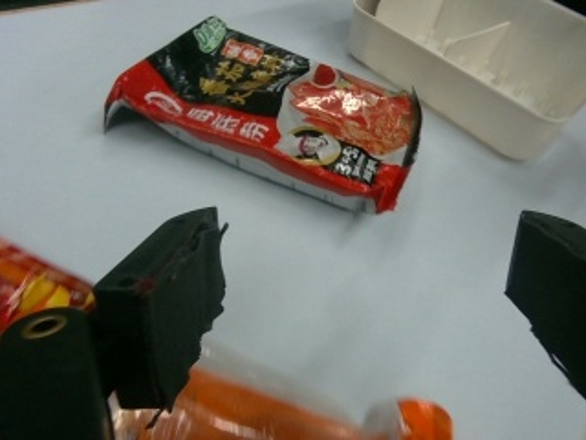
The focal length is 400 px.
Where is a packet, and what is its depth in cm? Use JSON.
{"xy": [279, 114], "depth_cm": 27.2}
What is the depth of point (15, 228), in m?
0.20
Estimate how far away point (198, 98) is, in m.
0.28
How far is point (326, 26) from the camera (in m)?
0.44
